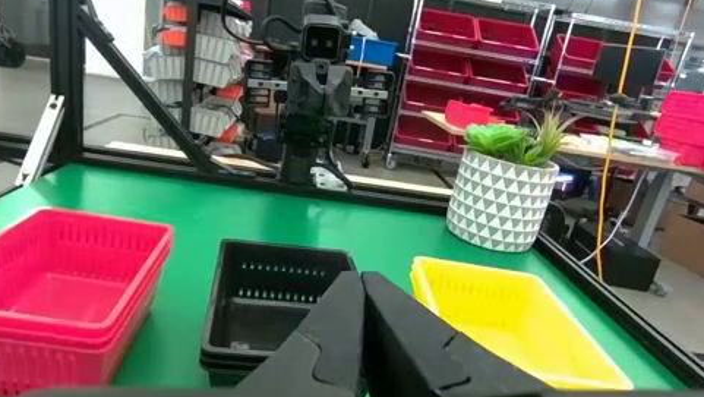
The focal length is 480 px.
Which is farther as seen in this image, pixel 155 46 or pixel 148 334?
pixel 155 46

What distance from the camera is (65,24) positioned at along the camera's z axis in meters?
0.627

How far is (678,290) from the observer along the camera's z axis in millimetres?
2687

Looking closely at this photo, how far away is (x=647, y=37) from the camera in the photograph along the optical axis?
397.9cm

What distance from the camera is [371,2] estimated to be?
366.1cm

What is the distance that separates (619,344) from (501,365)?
0.495 metres

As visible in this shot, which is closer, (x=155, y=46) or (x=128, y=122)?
(x=155, y=46)

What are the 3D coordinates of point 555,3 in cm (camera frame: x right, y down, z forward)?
(169.5, -163.5, 415.5)

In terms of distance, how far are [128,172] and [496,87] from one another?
10.944 feet

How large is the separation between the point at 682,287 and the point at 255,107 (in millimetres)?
2959

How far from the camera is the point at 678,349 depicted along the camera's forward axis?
0.462 m

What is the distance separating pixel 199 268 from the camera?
462 millimetres

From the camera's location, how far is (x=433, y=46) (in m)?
3.536

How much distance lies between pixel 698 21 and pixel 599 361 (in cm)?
499.8

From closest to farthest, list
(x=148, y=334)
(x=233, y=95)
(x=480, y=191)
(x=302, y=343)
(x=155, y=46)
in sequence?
1. (x=302, y=343)
2. (x=148, y=334)
3. (x=480, y=191)
4. (x=155, y=46)
5. (x=233, y=95)

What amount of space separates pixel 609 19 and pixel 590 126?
1.324m

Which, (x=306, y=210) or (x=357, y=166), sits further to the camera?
(x=357, y=166)

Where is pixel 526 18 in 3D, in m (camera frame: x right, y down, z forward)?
(1.334, -1.392, 3.810)

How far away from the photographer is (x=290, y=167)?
73.0 cm

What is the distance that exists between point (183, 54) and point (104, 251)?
2087 millimetres

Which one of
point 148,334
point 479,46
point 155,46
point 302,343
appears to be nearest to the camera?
point 302,343

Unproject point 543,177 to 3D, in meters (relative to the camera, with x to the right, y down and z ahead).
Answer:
(0.243, -0.026, 0.628)

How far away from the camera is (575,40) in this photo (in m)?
3.668
